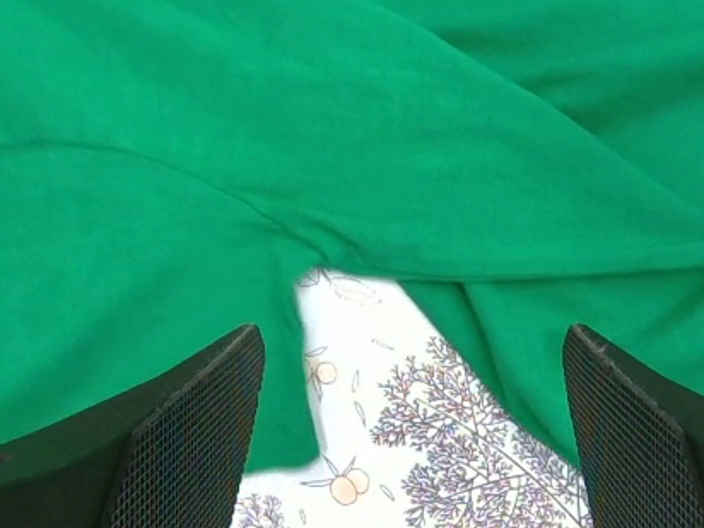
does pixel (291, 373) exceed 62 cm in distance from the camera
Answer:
No
